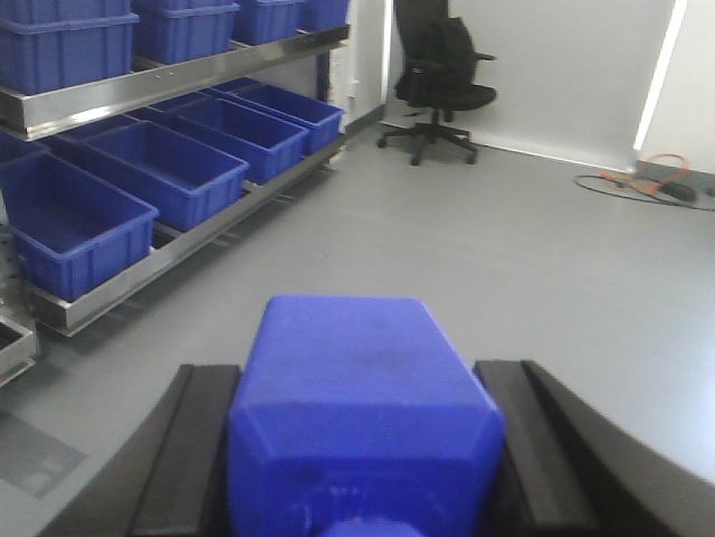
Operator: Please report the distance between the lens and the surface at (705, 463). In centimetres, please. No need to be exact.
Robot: 139 centimetres
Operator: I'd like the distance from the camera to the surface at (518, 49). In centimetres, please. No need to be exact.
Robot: 324 centimetres
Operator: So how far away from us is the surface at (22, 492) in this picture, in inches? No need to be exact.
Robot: 47 inches
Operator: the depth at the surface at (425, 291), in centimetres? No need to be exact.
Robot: 202 centimetres
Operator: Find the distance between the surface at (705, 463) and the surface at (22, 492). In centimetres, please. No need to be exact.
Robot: 160 centimetres
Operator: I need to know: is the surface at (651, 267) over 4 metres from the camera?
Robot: no
